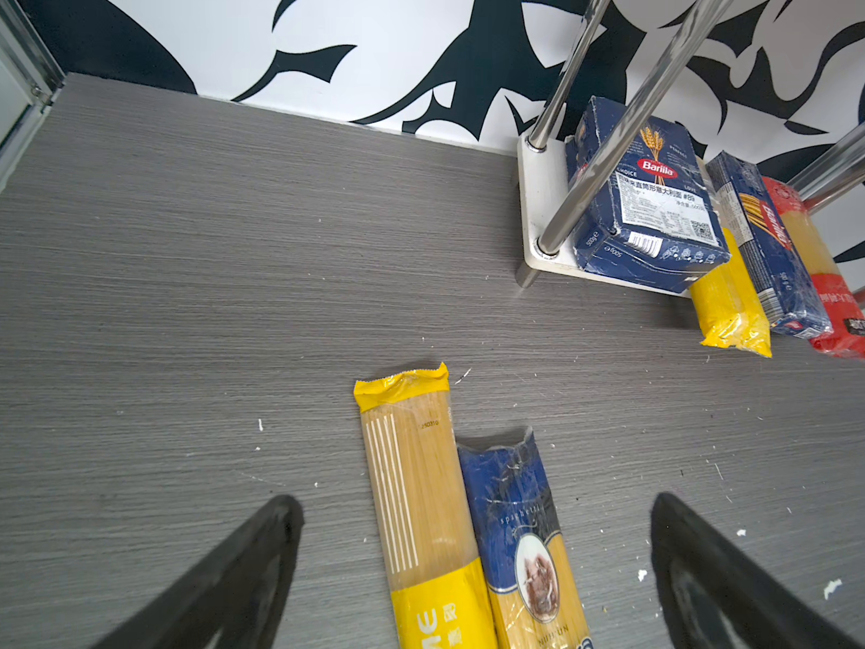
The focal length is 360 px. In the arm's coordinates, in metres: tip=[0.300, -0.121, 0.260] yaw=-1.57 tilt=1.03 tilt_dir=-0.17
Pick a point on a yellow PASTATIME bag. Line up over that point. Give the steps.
Yellow PASTATIME bag: pixel (433, 569)
Spot straight below the gripper: (389, 537)
Offset right in the image ≈ 0.033 m
Offset up in the image ≈ -0.019 m
Image right, in the arm's axes = (cos(yaw), sin(yaw)) = (cos(-1.57), sin(-1.57)) = (0.001, -1.000)
Image up, in the arm's axes = (-sin(yaw), cos(yaw)) = (1.000, 0.001)
Move = offset right · image right + offset up · image up = 0.033 · (0.001, -1.000) + (-0.019) · (1.000, 0.001) = (-0.019, -0.033) m
Target = tip + move = (0.300, -0.121) + (-0.019, -0.033) = (0.281, -0.154) m
Length of the move = √((-0.019)² + (-0.033)²) = 0.038 m
Lined up to begin with (within 0.02 m)? 0.038 ≥ 0.02, so no
